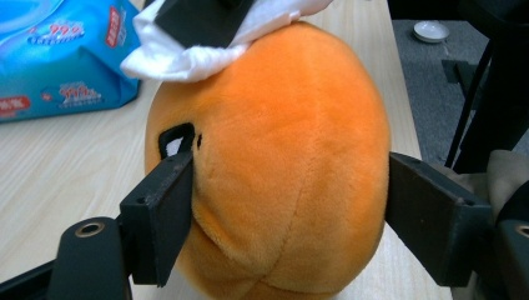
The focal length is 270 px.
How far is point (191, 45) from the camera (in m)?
0.087
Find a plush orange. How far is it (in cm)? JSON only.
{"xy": [285, 115], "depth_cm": 7.5}
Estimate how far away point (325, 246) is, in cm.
7.4
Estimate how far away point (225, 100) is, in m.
0.079
